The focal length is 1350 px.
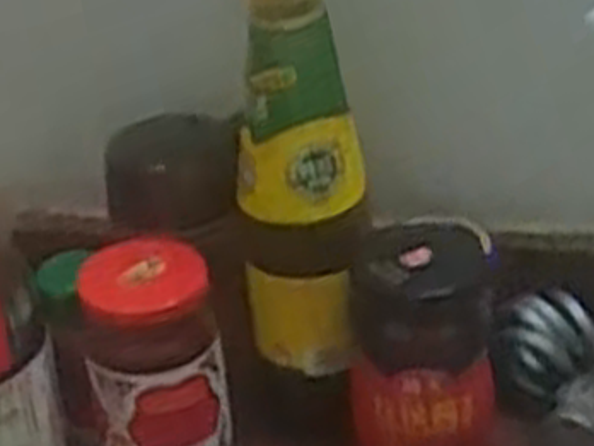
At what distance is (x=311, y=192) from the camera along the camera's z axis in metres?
0.679

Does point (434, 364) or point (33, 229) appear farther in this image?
point (33, 229)

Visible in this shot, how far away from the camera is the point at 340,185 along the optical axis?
0.682 metres

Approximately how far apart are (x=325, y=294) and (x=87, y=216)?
0.199m

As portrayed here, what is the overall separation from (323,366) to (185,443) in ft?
0.283

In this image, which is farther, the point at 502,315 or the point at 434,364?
the point at 502,315

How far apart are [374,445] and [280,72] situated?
19.9cm

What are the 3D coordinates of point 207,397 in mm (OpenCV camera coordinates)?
(-46, 88, 688)

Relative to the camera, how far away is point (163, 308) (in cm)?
67.0

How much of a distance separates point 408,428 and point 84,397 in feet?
0.568

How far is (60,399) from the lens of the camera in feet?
2.371

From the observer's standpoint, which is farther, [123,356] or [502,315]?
[502,315]

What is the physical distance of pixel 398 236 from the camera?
2.273ft

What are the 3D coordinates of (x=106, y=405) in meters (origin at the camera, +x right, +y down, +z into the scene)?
(-0.097, 0.093, 0.685)

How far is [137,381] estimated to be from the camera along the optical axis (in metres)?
0.672

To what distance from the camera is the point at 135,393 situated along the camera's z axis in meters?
0.677

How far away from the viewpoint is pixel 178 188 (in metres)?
0.790

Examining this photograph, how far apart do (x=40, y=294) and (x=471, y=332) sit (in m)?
0.220

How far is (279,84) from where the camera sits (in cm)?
66.2

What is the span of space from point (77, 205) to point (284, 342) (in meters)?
0.192

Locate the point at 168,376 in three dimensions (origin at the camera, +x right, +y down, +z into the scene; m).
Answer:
(-0.064, 0.076, 0.670)
